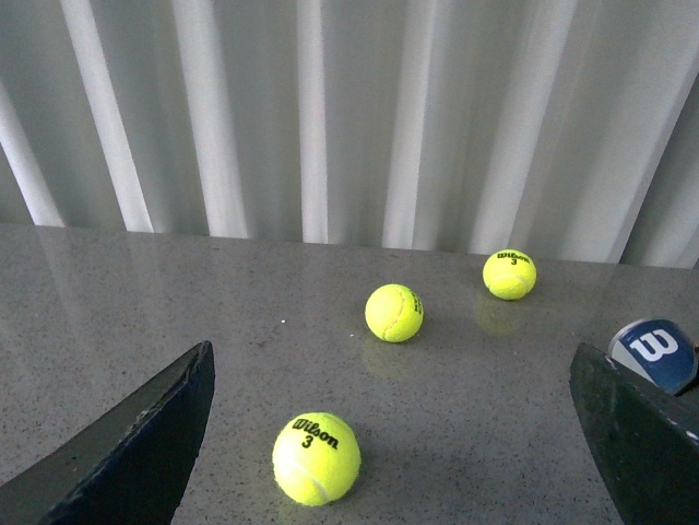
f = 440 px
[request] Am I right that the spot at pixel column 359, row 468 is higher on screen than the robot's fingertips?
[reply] No
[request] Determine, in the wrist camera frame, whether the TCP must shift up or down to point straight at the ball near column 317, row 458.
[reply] Down
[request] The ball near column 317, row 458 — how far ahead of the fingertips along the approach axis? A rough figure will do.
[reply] 5 inches
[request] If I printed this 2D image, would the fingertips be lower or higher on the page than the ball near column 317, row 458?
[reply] Higher
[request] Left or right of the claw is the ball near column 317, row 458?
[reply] Left
